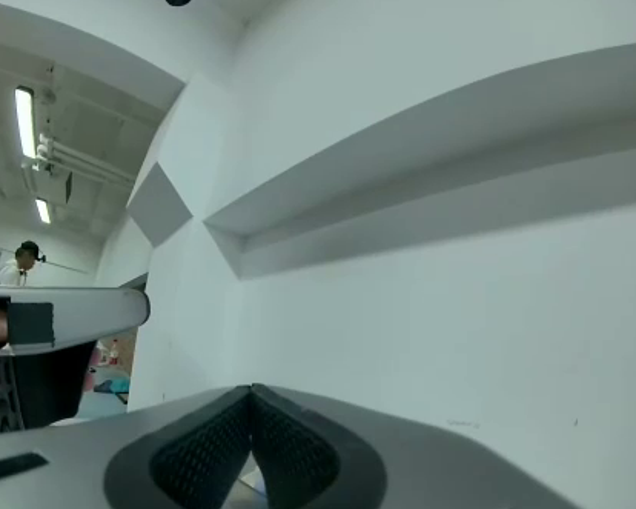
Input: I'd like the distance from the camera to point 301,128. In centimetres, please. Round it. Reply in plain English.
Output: Point 301,128 has a depth from the camera of 45 centimeters.
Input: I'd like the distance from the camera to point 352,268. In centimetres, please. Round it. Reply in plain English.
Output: Point 352,268 has a depth from the camera of 49 centimeters.
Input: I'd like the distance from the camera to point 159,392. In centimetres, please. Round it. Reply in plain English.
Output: Point 159,392 has a depth from the camera of 43 centimeters.
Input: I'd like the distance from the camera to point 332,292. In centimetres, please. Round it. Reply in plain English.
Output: Point 332,292 has a depth from the camera of 49 centimeters.
